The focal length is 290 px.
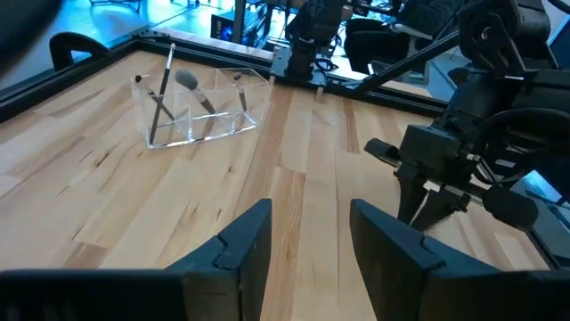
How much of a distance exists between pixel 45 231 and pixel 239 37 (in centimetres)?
184.3

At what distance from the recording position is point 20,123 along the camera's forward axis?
1.256 feet

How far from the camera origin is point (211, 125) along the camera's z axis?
0.466m

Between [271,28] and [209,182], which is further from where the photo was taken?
[271,28]

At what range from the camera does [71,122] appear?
40.4 centimetres

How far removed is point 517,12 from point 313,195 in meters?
0.281

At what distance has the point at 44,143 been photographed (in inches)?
14.31

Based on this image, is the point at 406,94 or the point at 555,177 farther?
the point at 555,177

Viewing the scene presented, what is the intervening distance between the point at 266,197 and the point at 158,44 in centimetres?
49.1

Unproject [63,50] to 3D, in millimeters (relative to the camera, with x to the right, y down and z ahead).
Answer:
(-412, -209, 527)

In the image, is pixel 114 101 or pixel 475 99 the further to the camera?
pixel 114 101

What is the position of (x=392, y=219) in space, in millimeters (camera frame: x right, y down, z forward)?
(32, 17, 87)

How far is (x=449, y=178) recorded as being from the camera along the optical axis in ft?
0.941

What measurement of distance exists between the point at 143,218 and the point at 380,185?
0.319 meters

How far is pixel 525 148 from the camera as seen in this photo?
271 millimetres

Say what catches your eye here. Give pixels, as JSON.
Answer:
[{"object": "clear container", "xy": [200, 112]}]

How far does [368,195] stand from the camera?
40.5 centimetres

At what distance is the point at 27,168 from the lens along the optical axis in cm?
32.9
